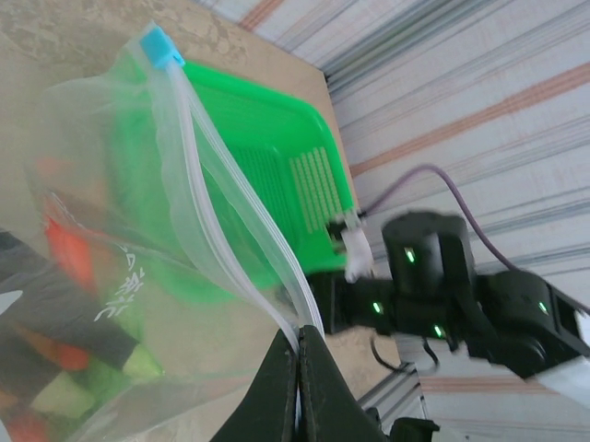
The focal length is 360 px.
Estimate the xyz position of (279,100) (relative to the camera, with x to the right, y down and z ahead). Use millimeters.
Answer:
(-17, -172, 522)

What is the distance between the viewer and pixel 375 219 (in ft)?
2.859

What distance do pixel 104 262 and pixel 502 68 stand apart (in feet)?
2.542

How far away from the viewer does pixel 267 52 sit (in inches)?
28.56

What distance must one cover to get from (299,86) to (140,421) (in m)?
0.674

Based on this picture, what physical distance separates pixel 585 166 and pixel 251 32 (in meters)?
0.670

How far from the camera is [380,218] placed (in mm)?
865

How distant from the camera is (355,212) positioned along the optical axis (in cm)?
39.1

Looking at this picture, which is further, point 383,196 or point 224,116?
point 383,196

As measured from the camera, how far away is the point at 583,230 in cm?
62.6

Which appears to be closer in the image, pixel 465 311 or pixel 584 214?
pixel 465 311

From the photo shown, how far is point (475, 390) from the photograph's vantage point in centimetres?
73.4

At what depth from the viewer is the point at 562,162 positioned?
64.4cm

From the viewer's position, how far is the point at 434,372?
0.783 m

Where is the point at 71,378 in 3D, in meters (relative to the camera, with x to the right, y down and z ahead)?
(-0.179, 0.130, 0.289)

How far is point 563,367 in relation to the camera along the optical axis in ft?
0.932

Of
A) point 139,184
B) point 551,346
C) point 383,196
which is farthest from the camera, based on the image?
point 383,196

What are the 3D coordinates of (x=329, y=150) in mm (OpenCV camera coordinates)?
(64, -114, 603)

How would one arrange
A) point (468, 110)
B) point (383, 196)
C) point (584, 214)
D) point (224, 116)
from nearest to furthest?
1. point (224, 116)
2. point (584, 214)
3. point (468, 110)
4. point (383, 196)

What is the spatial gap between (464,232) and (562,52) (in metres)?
0.585

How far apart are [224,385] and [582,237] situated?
647mm

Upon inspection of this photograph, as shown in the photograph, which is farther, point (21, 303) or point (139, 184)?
point (139, 184)

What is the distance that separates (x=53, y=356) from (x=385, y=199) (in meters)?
0.723
